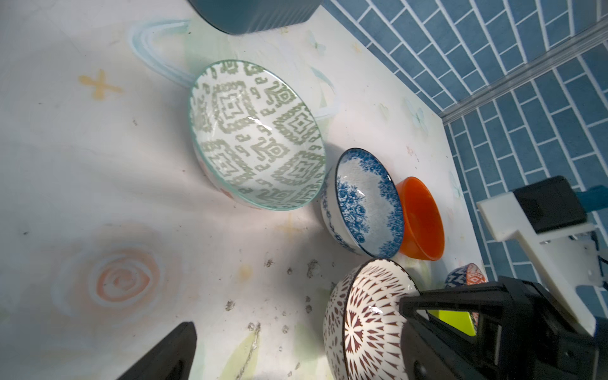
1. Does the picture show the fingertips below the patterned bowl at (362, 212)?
Yes
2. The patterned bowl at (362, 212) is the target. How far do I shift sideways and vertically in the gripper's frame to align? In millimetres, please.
Right by 81 mm; down by 42 mm
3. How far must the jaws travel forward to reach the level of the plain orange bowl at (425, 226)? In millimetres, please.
204 mm
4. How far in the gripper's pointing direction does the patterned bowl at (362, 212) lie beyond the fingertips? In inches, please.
7 in
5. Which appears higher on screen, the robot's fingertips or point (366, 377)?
The robot's fingertips
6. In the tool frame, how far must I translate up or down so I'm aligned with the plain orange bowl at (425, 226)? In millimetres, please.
Down by 84 mm
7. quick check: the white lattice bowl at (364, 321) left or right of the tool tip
Right
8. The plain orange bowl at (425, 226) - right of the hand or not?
Yes
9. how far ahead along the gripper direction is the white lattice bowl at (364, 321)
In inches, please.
3 in
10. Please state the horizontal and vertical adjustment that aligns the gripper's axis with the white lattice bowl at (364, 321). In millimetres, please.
Right by 68 mm; down by 109 mm
